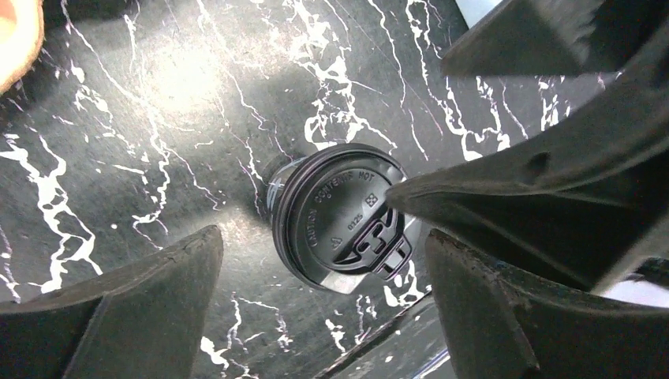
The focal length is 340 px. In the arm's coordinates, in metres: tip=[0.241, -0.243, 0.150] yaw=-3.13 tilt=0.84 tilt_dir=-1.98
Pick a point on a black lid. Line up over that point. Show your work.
Black lid: at (342, 238)
Where the gripper would land: (300, 220)
Error right in the image ≈ 0.025 m
Error up in the image ≈ -0.012 m
Image right, in the arm's axes = (cos(yaw), sin(yaw)) = (cos(-3.13), sin(-3.13)) = (-1.000, -0.012)
Image up, in the arm's axes = (-sin(yaw), cos(yaw)) = (0.012, -1.000)
Move = error right × image right + error up × image up = 0.025 × (-1.000, -0.012) + (-0.012) × (0.012, -1.000) = (-0.025, 0.012) m
Goal = tip + move = (0.241, -0.243) + (-0.025, 0.012) = (0.216, -0.231) m
Length of the move = √((-0.025)² + 0.012²) = 0.028 m
Lined up before moving (within 0.02 m)? 0.028 ≥ 0.02, so no
